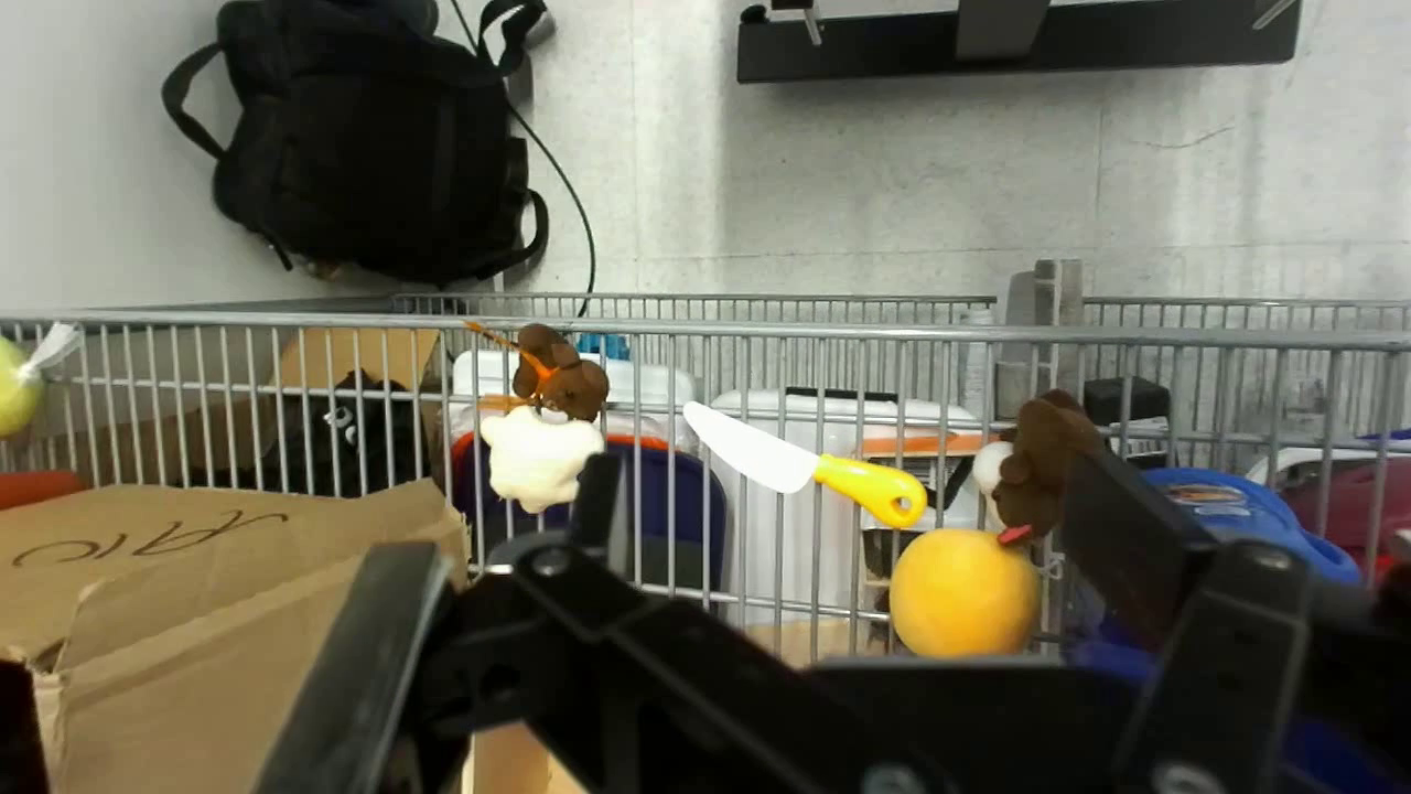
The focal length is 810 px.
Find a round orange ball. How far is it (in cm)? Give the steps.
Position in the image: (962, 580)
Opposite edges: (890, 592), (1038, 592)
Apparent size = 1038 − 890 = 148 px
Real size ≈ 6.4 cm
Distance = focal length × real size / apparent size = 810 × 6.4 / 148 = 35.0 cm
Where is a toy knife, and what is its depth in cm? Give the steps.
Position in the image: (762, 455)
Opposite edges: (695, 433), (923, 509)
Apparent size = √((923 − 695)² + (509 − 433)²) = 240 px
Real size ≈ 12.2 cm
Distance = focal length × real size / apparent size = 810 × 12.2 / 240 = 41.2 cm
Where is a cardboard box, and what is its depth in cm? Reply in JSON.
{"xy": [173, 586], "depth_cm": 33.6}
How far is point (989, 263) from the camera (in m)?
1.061
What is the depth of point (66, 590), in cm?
35.0
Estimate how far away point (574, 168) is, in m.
1.185
